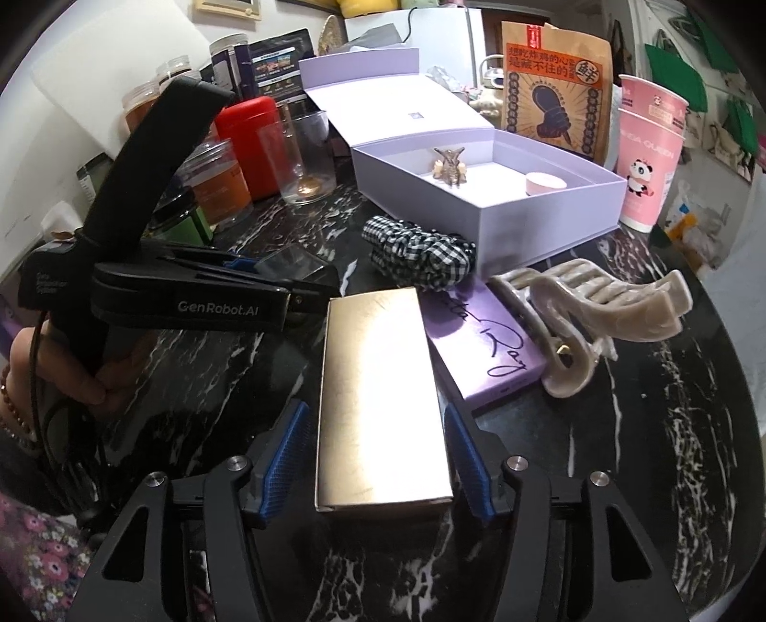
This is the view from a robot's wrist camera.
object width the long gold box at (383, 407):
4 cm
camera depth of the long gold box at (383, 407):
10 cm
the purple flat box at (488, 349) depth (from camera):
14 cm
